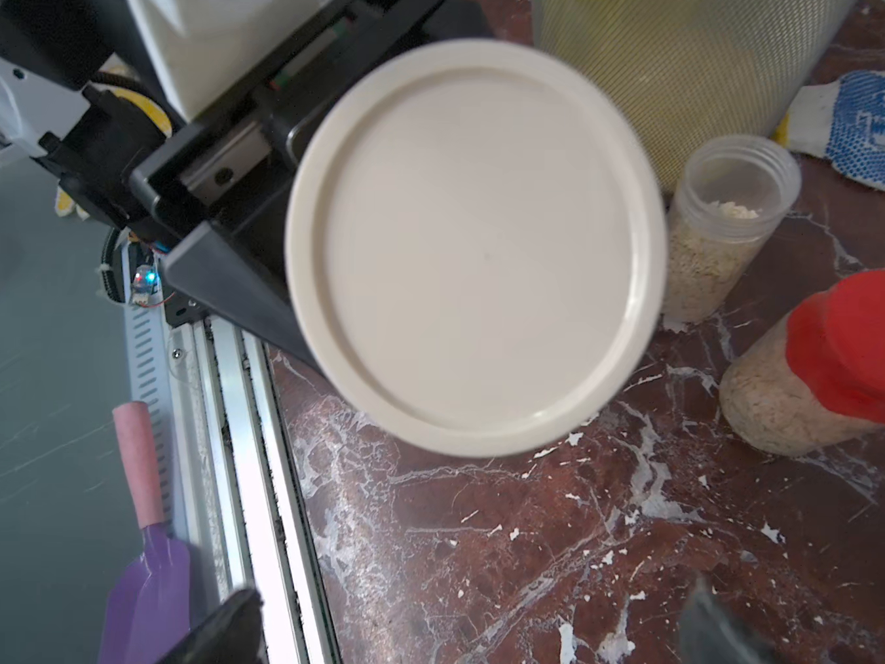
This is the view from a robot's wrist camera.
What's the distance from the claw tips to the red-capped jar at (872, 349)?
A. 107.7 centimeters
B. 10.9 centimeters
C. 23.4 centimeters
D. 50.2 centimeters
C

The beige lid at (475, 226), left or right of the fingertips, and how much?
Right: 0.1 centimeters.

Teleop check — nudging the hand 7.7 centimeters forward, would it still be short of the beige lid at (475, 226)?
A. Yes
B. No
B

